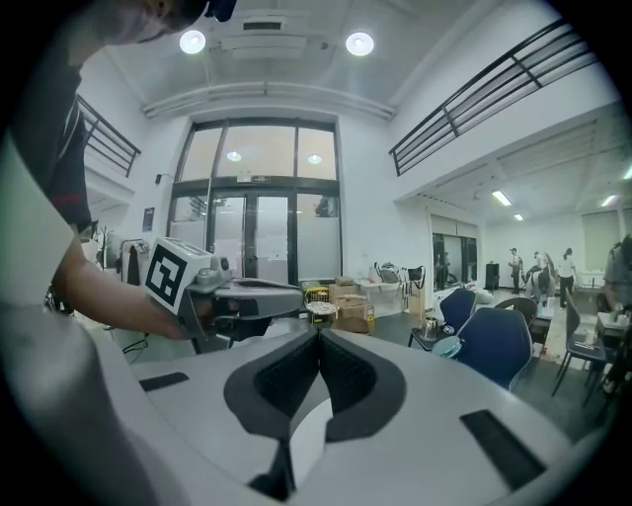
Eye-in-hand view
Q1. Looking from the camera, how much further away is the spot at pixel 440,263 than the spot at pixel 232,221? Say it as you would aloud.
A1. One hundred forty-two centimetres

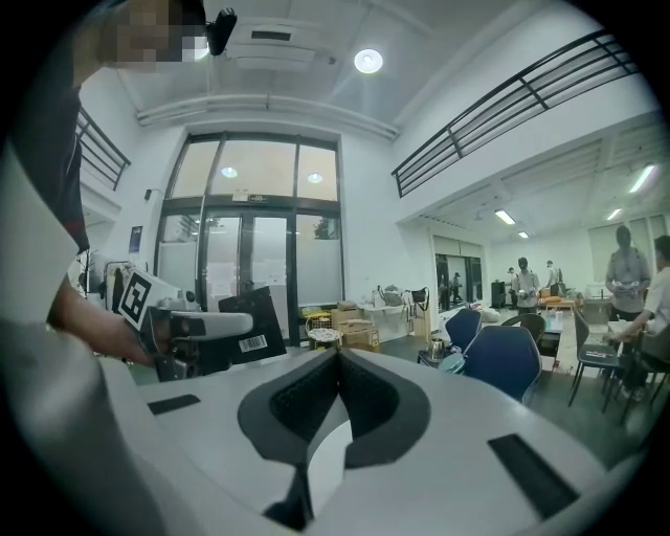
Q2. Looking from the camera, how much further away is the spot at pixel 369,290 than the spot at pixel 245,285? Say it as you would aloud.
A2. Forty-nine centimetres

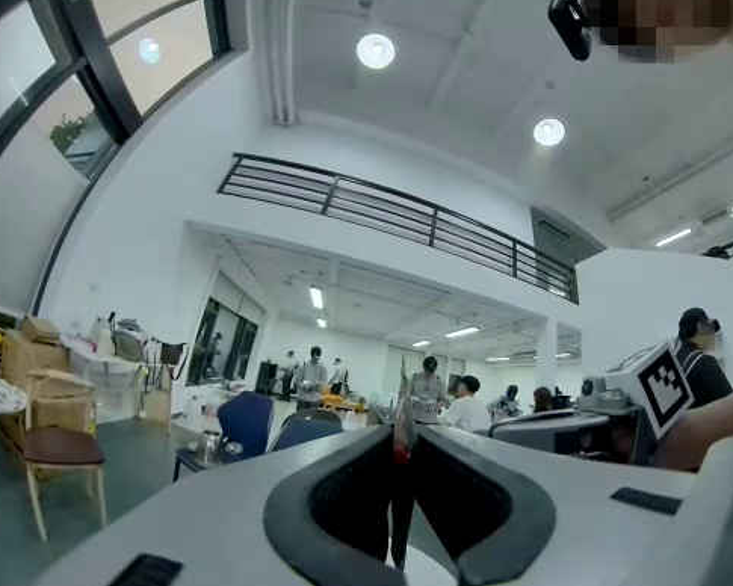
Q3. Looking from the camera, how much further away is the spot at pixel 210,313 than the spot at pixel 541,373? Say it as you would aloud.
A3. One hundred sixty-five centimetres

